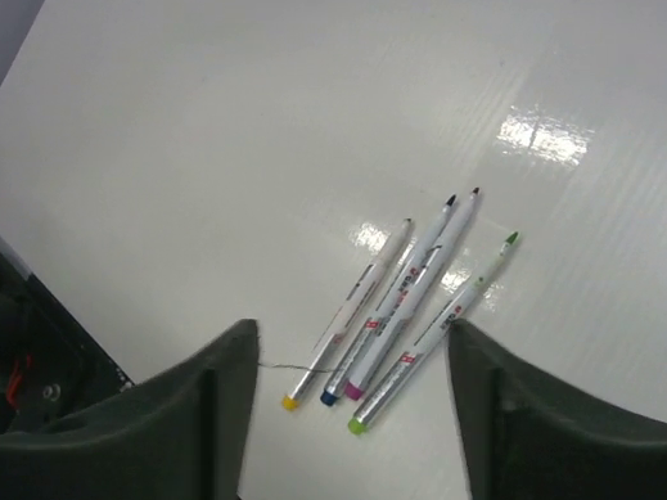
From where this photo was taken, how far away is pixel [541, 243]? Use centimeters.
24.7 cm
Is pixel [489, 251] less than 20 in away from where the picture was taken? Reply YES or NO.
YES
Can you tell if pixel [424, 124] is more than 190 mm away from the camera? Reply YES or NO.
YES
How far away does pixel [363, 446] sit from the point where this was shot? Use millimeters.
267 mm
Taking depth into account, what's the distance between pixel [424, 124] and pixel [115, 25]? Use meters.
0.352 m
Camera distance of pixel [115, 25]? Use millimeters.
492 mm
